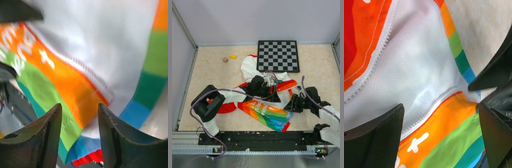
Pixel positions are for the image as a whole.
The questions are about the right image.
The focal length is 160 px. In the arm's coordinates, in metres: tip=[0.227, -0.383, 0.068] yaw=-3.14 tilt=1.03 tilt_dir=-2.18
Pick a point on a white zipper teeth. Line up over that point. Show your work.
White zipper teeth: pixel (374, 64)
Spot straight below the gripper: (416, 100)
Error right in the picture ≈ -0.051 m
Error up in the picture ≈ 0.038 m
Picture right, in the arm's axes = (cos(yaw), sin(yaw)) = (cos(-3.14), sin(-3.14)) = (-1.000, -0.002)
Picture up, in the arm's axes = (-sin(yaw), cos(yaw)) = (0.002, -1.000)
Move = error right * picture right + error up * picture up = -0.051 * (-1.000, -0.002) + 0.038 * (0.002, -1.000) = (0.051, -0.038) m
Target = tip + move = (0.227, -0.383) + (0.051, -0.038) = (0.278, -0.421) m
Length of the move = sqrt(0.051^2 + (-0.038)^2) = 0.064 m
Already lined up (within 0.02 m)? 0.064 >= 0.02, so no
